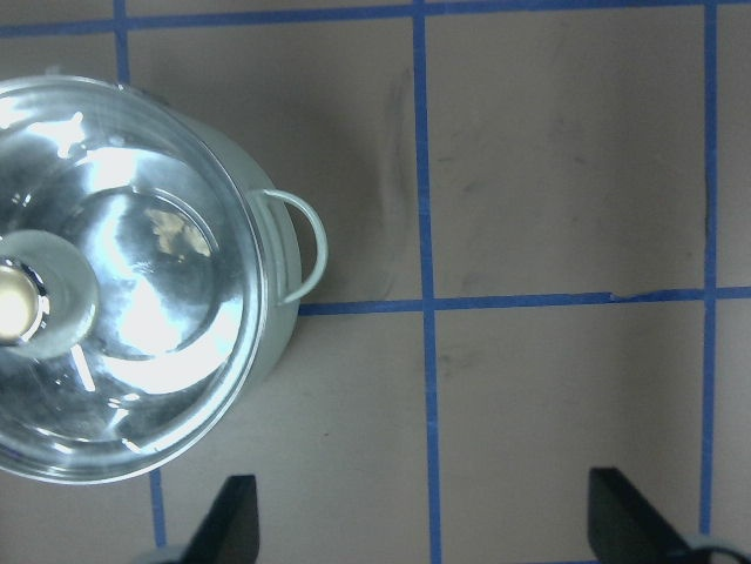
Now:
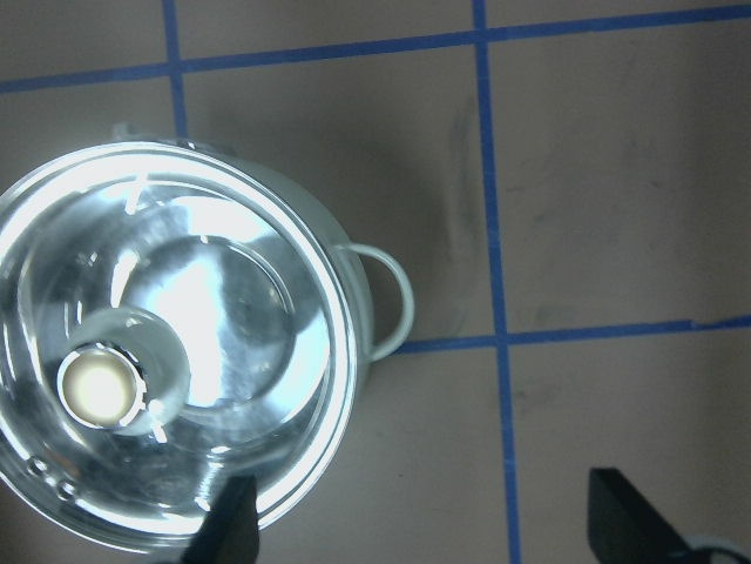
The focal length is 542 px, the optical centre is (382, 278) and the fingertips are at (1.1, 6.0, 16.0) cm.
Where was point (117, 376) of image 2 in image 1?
[22, 294]
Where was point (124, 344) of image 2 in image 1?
[33, 265]
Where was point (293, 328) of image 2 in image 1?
[221, 281]
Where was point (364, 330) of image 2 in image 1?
[278, 273]
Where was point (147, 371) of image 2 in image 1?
[52, 295]
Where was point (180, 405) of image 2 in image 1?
[85, 335]
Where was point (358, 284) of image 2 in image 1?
[275, 229]
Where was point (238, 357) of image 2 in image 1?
[162, 307]
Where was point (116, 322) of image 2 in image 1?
[30, 244]
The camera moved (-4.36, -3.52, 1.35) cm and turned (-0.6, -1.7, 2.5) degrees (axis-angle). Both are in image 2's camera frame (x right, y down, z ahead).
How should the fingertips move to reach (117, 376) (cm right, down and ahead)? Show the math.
Same point in image 1: (22, 294)
Lens distortion: small
With the camera's turn undone = (22, 294) rotated by (0.6, 1.7, -2.5) degrees = (46, 303)
Shift in y = 303 - 376 = -73 px
Pixels from centre = 303 - 278 = 25 px
Depth = (focal length * move down - pixels from centre * move ahead) / shift = (542 * (-3.52) - 25 * 1.35) / (-73) = (-1907.84 - 33.75) / (-73) = -1941.59 / (-73) = 26.6 cm
Right of the camera = (x - centre x) * depth / focal length = (117 - 382) * 26.6 / 542 = -13.0 cm
Down from the camera = (y - centre y) * depth / focal length = (376 - 278) * 26.6 / 542 = 4.8 cm
Offset = (right, down, depth) - fingertips = (-13.0, 4.8, 26.6) - (1.1, 6.0, 16.0) = (-14.1, -1.2, 10.6) cm
If I closed now, would that point be between the fingertips? no
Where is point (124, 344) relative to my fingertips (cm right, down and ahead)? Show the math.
Same point in image 1: (33, 265)
Lens distortion: small
With the camera's turn undone = (33, 265) rotated by (0.6, 1.7, -2.5) degrees = (55, 274)
Shift in y = 274 - 344 = -70 px
Pixels from centre = 274 - 278 = -4 px
Depth = (focal length * move down - pixels from centre * move ahead) / shift = (542 * (-3.52) - (-4) * 1.35) / (-70) = (-1907.84 - (-5.4)) / (-70) = -1902.44 / (-70) = 27.2 cm
Right of the camera = (x - centre x) * depth / focal length = (124 - 382) * 27.2 / 542 = -12.9 cm
Down from the camera = (y - centre y) * depth / focal length = (344 - 278) * 27.2 / 542 = 3.3 cm
Offset = (right, down, depth) - fingertips = (-12.9, 3.3, 27.2) - (1.1, 6.0, 16.0) = (-14.0, -2.7, 11.2) cm
If I closed now, would that point be between the fingertips? no
